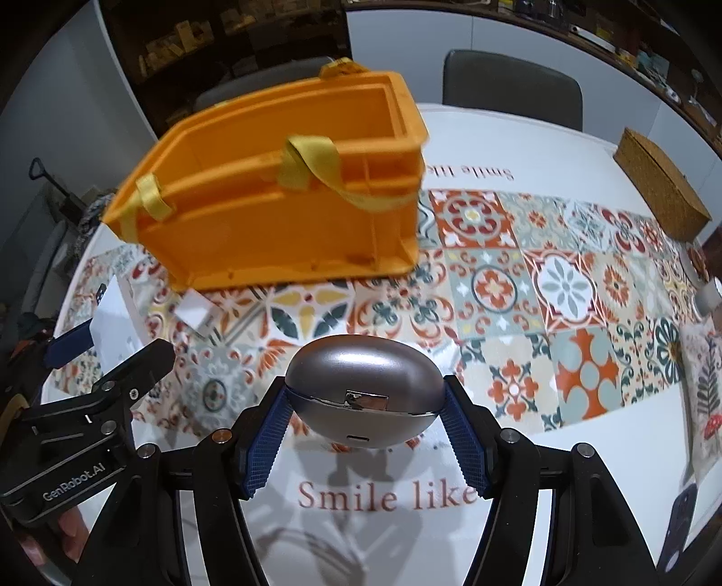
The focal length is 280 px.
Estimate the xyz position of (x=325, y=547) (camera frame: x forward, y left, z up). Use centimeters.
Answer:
(16.6, 3.3, -19.5)

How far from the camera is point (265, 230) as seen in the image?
21.4 cm

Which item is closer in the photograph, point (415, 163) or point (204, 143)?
point (415, 163)

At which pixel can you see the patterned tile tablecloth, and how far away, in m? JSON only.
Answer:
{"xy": [564, 289], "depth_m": 0.246}

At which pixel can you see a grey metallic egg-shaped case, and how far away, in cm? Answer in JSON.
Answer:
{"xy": [363, 388], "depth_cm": 9.6}

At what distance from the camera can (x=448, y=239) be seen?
0.286m

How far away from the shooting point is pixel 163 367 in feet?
0.364

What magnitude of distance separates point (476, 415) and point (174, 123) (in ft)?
4.551

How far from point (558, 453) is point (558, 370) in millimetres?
186

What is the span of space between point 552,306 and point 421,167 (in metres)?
0.196

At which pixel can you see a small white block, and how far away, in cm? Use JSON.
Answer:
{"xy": [196, 311], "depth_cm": 24.8}

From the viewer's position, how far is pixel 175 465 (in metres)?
0.062

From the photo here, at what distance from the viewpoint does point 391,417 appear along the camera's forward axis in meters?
0.097

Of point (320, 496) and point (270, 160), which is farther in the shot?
point (320, 496)

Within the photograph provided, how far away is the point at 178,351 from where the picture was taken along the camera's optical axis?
0.256 meters

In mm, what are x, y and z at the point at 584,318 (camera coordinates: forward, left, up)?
(229, -233, -8)

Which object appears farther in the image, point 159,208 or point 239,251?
point 239,251

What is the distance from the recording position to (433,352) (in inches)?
9.18

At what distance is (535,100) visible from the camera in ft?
1.328

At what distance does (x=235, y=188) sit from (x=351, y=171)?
0.082 metres

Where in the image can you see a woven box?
(661,189)
